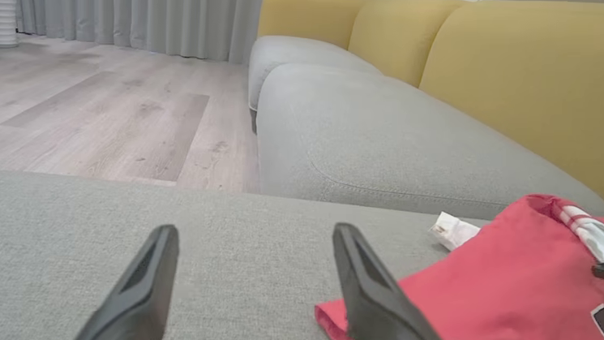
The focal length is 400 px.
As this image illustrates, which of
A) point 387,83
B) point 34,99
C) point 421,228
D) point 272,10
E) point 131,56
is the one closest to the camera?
point 421,228

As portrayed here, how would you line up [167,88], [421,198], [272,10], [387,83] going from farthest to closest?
1. [272,10]
2. [167,88]
3. [387,83]
4. [421,198]

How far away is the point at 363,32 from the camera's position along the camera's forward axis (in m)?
2.411

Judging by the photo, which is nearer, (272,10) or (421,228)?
(421,228)

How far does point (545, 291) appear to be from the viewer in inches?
9.87

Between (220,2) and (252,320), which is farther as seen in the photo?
(220,2)

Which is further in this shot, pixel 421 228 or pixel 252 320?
pixel 421 228

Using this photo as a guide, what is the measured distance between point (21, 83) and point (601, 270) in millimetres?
2295

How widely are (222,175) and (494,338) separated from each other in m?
1.155

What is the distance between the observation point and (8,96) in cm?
165.7

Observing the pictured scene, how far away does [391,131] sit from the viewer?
2.554 feet

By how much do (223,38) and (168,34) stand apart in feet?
1.505

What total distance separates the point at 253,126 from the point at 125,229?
1533 mm

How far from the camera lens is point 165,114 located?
181.2 centimetres

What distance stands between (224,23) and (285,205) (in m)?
3.271

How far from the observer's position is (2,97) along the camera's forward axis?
5.317ft

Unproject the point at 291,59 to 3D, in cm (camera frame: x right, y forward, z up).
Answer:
(-4.5, 164.5, 44.0)

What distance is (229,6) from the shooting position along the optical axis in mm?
3314

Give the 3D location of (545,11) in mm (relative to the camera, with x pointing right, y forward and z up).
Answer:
(614, 1103, 399)

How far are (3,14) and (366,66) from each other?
2.394 metres

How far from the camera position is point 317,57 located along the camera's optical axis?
1774 millimetres

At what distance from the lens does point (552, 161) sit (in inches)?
36.78

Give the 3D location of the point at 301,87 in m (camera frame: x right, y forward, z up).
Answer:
(-0.004, 1.125, 0.226)
